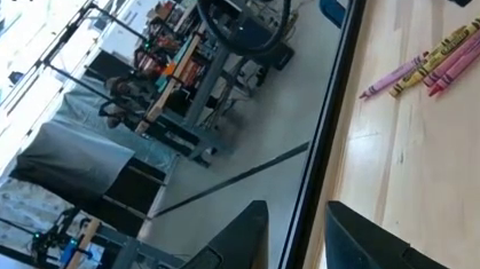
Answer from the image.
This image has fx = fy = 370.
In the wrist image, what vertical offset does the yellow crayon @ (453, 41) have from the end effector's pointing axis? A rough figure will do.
4 cm up.
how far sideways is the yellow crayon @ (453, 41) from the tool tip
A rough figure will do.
17 cm to the right.
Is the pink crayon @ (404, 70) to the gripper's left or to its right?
Right.
